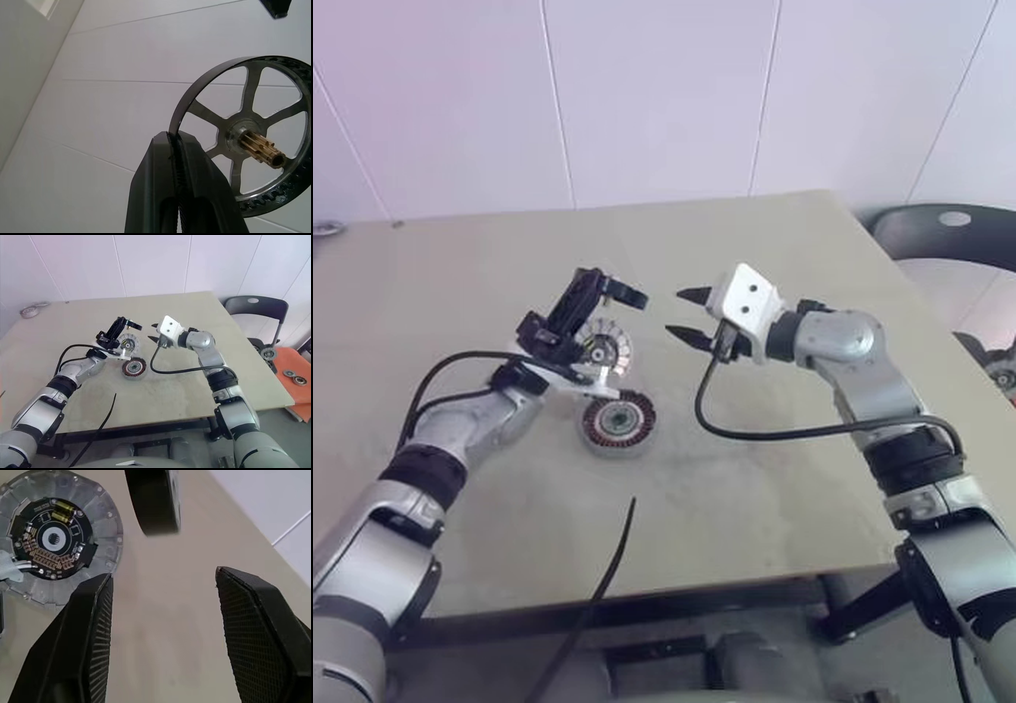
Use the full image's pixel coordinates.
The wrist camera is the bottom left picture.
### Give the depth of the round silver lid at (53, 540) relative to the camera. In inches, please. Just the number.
7.1

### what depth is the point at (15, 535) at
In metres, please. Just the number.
0.179

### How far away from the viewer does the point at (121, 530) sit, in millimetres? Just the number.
183

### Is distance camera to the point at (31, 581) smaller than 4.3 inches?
No

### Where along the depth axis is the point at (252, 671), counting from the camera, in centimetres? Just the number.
7.7

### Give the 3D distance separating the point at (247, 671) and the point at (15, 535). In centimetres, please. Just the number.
15.6

